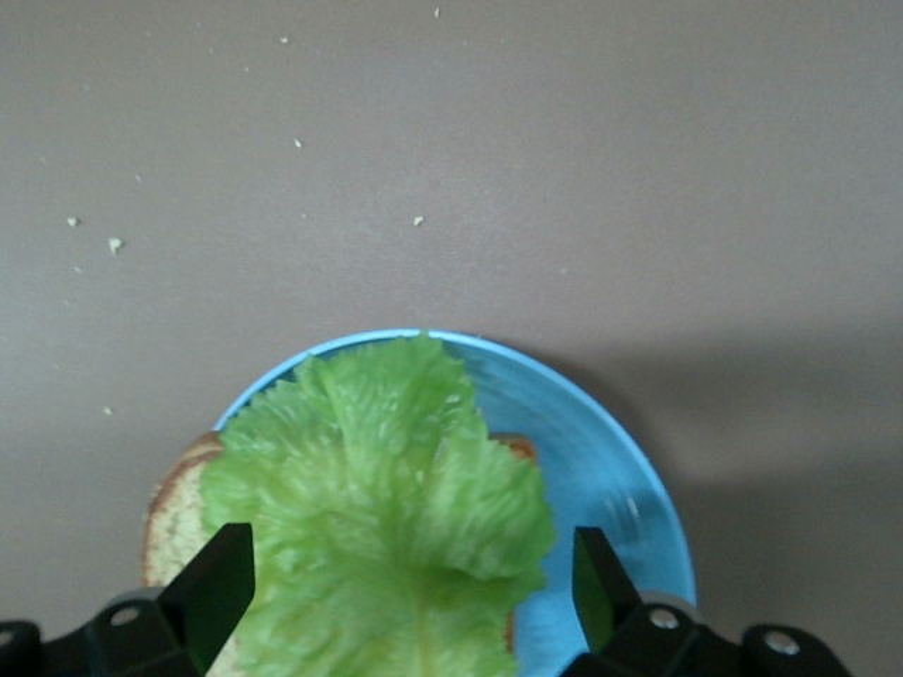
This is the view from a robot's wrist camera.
How far left/right must the TCP travel to sit in line with the lettuce leaf at (402, 528), in cm?
0.7 to the left
How far left/right must the TCP travel to sit in line with the blue plate at (603, 485), in cm?
6.5 to the right
gripper pushed 4.6 cm where it points... still short of the lettuce leaf at (402, 528)?
no
If the hand keeps moving straight where it points, how far until the fingertips are level with the blue plate at (603, 485), in cm? Just the number.
3.3
